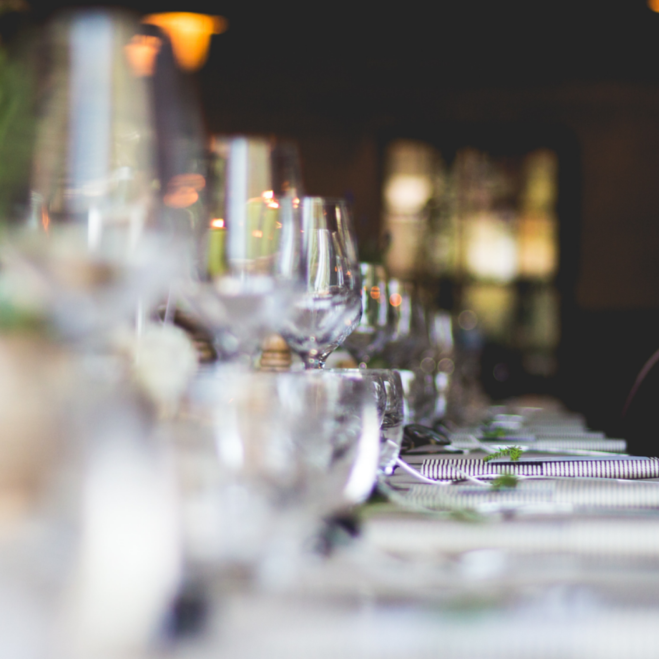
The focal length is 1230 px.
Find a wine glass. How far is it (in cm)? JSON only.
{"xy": [242, 249], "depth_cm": 87.4}
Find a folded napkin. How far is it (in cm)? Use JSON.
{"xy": [558, 494], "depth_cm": 84.1}
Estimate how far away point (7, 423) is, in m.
0.791
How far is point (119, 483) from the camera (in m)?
0.786
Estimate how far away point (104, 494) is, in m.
0.784
